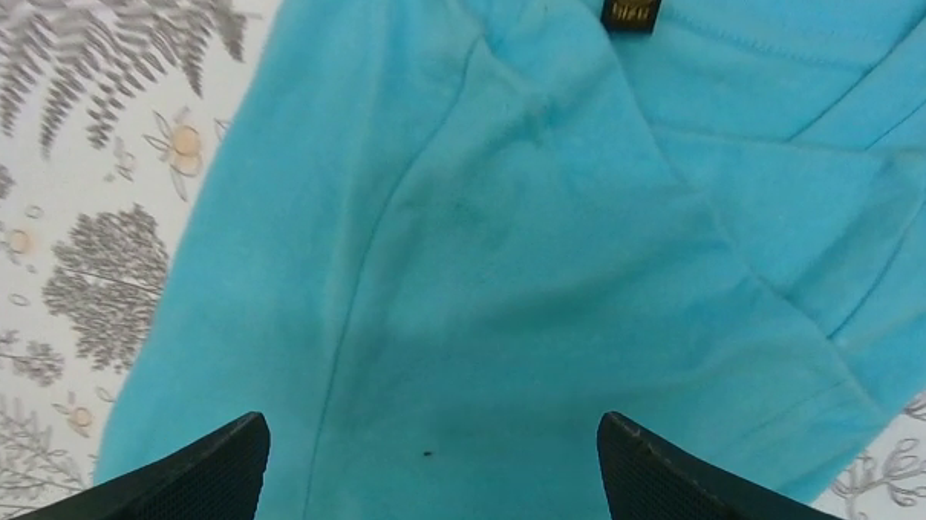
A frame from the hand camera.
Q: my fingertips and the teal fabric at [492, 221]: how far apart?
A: 7.6cm
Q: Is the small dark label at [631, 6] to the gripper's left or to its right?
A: right
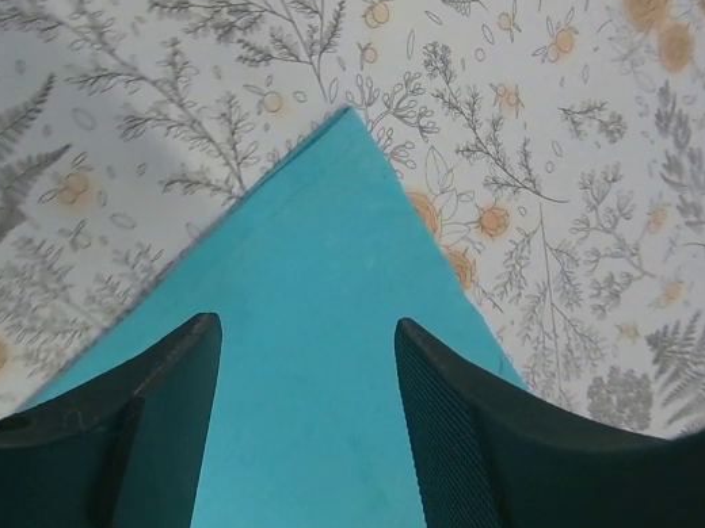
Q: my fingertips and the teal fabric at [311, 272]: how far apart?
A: 11.6cm
